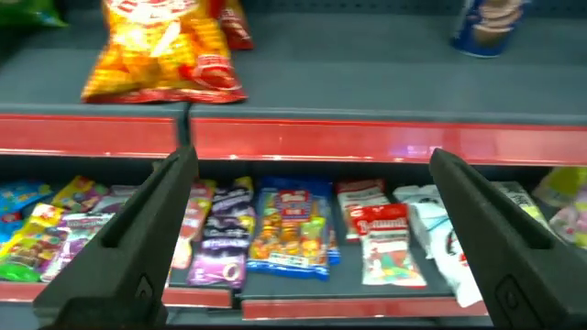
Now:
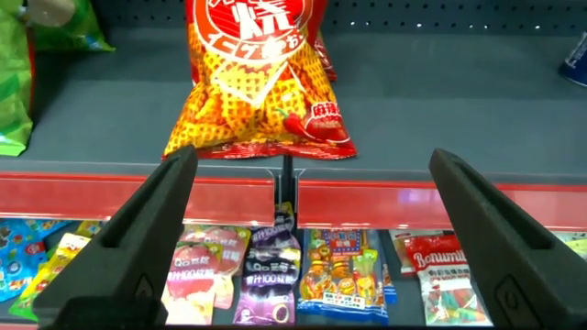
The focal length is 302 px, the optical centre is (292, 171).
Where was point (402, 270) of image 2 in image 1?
[347, 236]
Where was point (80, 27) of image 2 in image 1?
[33, 4]
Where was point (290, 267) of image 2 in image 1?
[244, 233]
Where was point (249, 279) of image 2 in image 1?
[205, 243]
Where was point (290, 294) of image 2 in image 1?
[241, 256]
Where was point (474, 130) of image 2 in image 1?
[354, 84]
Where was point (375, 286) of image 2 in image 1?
[319, 248]
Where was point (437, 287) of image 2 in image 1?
[376, 249]
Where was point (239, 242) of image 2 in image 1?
[199, 211]
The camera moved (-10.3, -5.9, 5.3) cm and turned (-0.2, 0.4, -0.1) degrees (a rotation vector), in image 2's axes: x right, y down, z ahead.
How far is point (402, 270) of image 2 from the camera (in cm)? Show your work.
In image 1: (347, 236)
Lens distortion: small
With the camera's turn undone = (347, 236) rotated by (0.2, -0.4, 0.1) degrees = (345, 235)
Shift in x = 345 - 402 = -57 px
Pixels from centre = 345 - 292 = 53 px
Depth = (focal length * move right - pixels from centre * move ahead) / shift = (302 * (-10.3) - 53 * 5.3) / (-57) = (-3110.6 - 280.9) / (-57) = -3391.5 / (-57) = 59.5 cm
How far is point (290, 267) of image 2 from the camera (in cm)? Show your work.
In image 1: (244, 233)
Lens distortion: small
With the camera's turn undone = (244, 233) rotated by (0.2, -0.4, 0.1) degrees = (242, 232)
Shift in x = 242 - 290 = -48 px
Pixels from centre = 242 - 292 = -50 px
Depth = (focal length * move right - pixels from centre * move ahead) / shift = (302 * (-10.3) - (-50) * 5.3) / (-48) = (-3110.6 - (-265)) / (-48) = -2845.6 / (-48) = 59.3 cm
